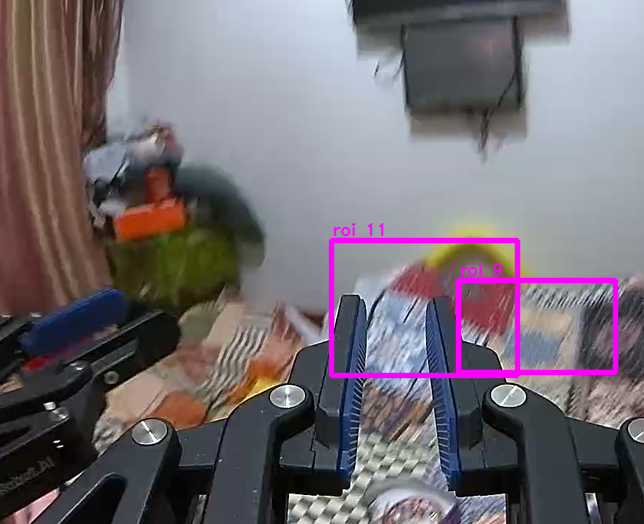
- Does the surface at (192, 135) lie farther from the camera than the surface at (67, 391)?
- yes
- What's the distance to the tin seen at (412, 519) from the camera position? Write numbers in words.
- thirty-nine centimetres
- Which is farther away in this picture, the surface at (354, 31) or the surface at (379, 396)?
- the surface at (354, 31)
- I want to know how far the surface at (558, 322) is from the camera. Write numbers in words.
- eighty centimetres
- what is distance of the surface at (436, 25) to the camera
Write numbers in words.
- one hundred twenty-six centimetres
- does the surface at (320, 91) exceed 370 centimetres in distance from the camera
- no
